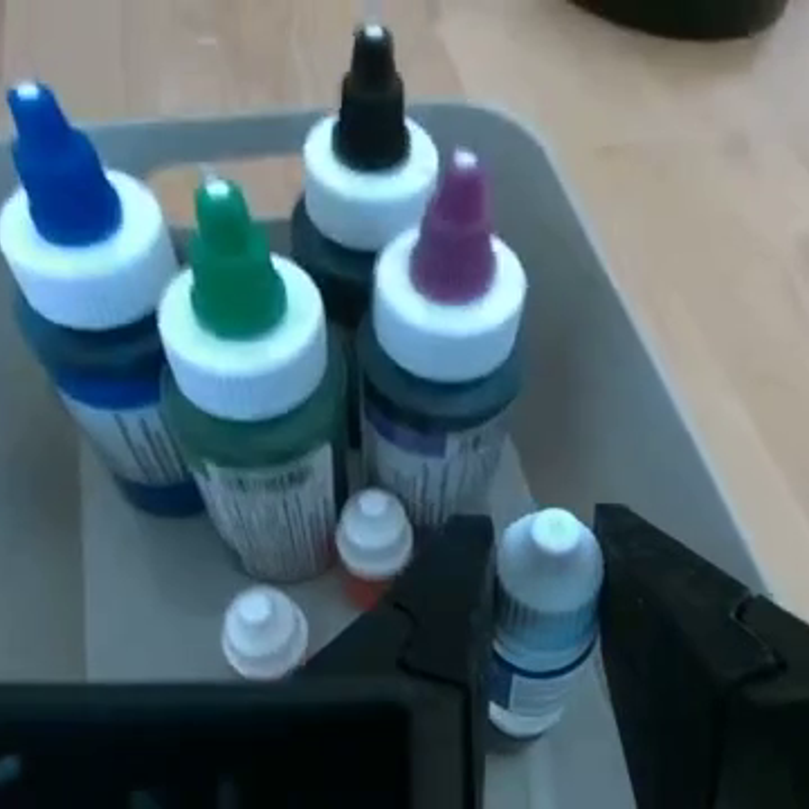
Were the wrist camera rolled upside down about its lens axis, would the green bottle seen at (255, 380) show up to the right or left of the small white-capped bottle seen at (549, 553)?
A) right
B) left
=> A
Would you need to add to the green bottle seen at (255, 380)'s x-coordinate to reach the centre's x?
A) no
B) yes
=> B
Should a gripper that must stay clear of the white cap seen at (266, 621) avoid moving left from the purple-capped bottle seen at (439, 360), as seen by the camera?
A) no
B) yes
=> B
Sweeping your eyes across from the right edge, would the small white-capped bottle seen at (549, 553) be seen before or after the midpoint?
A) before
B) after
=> A
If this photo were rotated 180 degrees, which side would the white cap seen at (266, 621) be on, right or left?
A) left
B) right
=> B
